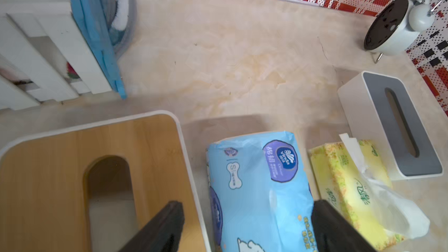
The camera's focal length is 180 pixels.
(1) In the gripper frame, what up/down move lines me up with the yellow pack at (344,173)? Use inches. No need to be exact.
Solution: It's 3 inches down.
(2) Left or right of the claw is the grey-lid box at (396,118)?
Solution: Right, as far as I can tell.
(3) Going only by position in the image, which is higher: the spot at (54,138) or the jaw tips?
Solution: In the image, the spot at (54,138) appears higher than the jaw tips.
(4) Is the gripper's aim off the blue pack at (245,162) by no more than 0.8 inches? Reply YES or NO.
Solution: NO
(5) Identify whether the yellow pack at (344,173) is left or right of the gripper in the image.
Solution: Right, I think.
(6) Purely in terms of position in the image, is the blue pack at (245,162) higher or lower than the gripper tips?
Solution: In the image, the blue pack at (245,162) appears higher than the gripper tips.
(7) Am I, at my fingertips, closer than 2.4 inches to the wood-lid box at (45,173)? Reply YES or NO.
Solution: NO
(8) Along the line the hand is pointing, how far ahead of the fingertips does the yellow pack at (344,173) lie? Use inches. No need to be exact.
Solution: Approx. 4 inches.
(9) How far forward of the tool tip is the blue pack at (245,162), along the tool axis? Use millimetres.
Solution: It's 76 millimetres.
